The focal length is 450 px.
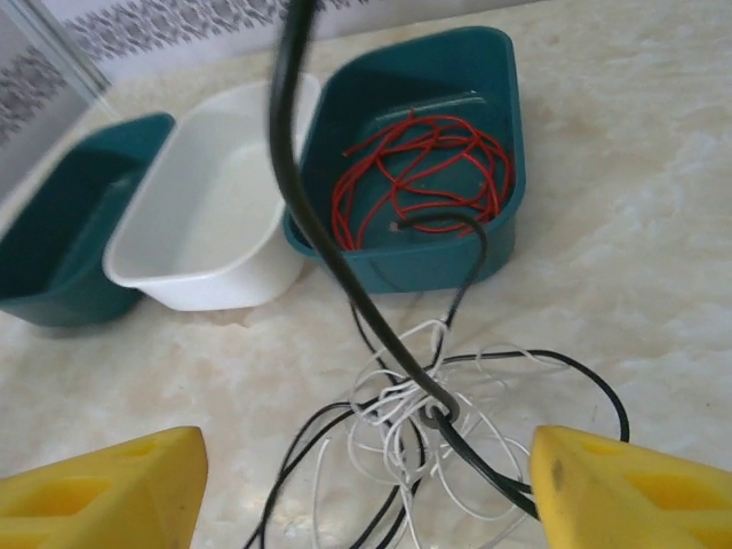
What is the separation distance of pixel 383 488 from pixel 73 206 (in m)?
0.476

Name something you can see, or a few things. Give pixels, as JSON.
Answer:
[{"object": "teal bin", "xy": [502, 80]}]

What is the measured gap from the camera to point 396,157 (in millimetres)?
409

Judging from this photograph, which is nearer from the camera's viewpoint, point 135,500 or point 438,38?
point 135,500

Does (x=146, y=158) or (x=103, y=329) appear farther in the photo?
(x=146, y=158)

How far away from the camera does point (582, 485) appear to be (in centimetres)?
7.4

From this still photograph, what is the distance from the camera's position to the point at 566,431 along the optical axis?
8.4 centimetres

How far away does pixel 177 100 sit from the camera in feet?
2.155

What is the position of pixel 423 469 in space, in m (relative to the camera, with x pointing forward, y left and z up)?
(0.254, -0.033, -0.108)

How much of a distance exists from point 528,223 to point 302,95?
0.262 m

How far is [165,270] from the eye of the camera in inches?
16.33

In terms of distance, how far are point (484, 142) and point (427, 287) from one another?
0.157 m

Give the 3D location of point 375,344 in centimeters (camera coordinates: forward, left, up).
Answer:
(31.0, -0.6, -4.5)

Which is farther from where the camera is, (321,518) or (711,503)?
(321,518)

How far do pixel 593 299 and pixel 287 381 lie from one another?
20.9cm

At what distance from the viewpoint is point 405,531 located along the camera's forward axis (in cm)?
23.9

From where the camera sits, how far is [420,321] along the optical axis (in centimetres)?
31.0

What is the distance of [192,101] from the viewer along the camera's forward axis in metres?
0.638
